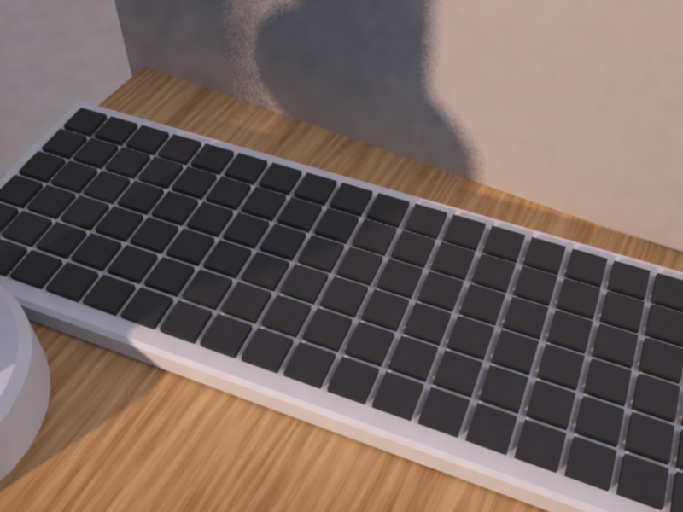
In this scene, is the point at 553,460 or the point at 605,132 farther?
the point at 605,132

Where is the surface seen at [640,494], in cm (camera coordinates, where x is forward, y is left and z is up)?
(28.3, -10.8, -8.6)

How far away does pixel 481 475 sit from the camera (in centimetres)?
29.4

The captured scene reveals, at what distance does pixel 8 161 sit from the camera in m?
1.78

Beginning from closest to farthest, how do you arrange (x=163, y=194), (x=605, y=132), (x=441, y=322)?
1. (x=441, y=322)
2. (x=605, y=132)
3. (x=163, y=194)

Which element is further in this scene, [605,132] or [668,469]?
[605,132]

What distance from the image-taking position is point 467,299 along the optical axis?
0.34m

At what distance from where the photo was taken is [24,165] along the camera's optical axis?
392 millimetres

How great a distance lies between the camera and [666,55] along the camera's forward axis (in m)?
0.32

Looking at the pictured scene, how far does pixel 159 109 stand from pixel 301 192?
121 mm

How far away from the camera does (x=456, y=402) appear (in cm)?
30.7

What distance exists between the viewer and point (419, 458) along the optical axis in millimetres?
303

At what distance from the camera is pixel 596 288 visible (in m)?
0.34

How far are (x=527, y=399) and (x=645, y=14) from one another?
0.16 meters

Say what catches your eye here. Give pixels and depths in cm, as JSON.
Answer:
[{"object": "keyboard", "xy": [357, 309], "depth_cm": 33.6}]

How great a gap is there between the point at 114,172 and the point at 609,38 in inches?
9.44

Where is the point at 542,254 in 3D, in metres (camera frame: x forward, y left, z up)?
(0.358, -0.092, 0.001)

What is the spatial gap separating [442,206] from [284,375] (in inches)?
4.75
